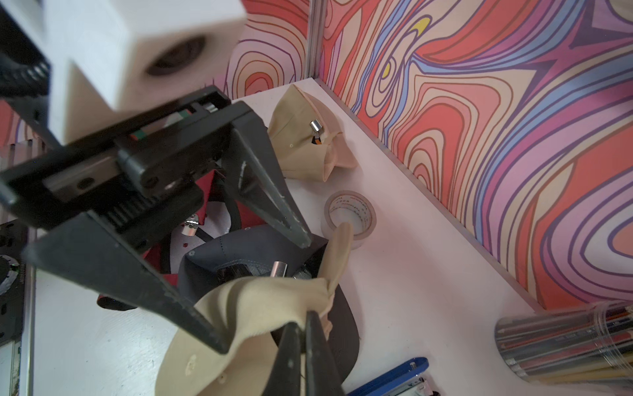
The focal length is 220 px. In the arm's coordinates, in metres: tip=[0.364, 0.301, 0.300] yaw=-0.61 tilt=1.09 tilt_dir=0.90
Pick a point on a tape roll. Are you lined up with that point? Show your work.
Tape roll: pixel (349, 214)
Where the gripper would land if lowered straight down: (284, 354)
Offset right in the picture ≈ 0.121 m
Offset up in the picture ≈ 0.232 m
Picture right, in the arm's axes = (cos(yaw), sin(yaw)) = (cos(-0.61), sin(-0.61)) = (0.820, -0.573)
Picture up, in the arm's axes = (-sin(yaw), cos(yaw)) = (0.573, 0.820)
Move = offset right × picture right + offset up × picture up = 0.121 × (0.820, -0.573) + 0.232 × (0.573, 0.820) = (0.232, 0.121) m
Target = tip + move = (0.364, 0.301) + (0.232, 0.121) = (0.596, 0.422) m
Length of the move = √(0.232² + 0.121²) = 0.262 m
Lined up (within 0.02 m)? 0.262 ≥ 0.02, so no
